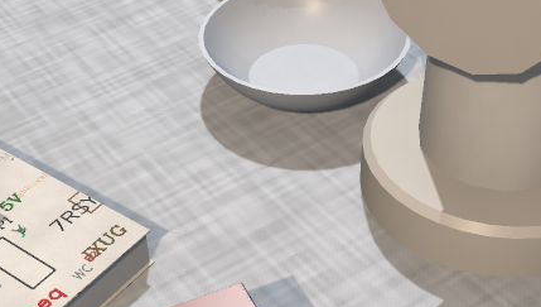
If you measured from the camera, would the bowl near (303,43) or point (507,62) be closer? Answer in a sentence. Point (507,62) is closest.
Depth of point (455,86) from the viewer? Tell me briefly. Around 452 millimetres.
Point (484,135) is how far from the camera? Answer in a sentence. It's about 457 millimetres away.
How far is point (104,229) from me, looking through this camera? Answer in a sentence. The camera is 473 millimetres from point (104,229).
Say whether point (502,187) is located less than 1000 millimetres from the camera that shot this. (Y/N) Y
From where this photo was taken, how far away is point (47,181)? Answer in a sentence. The camera is 502 millimetres from point (47,181).
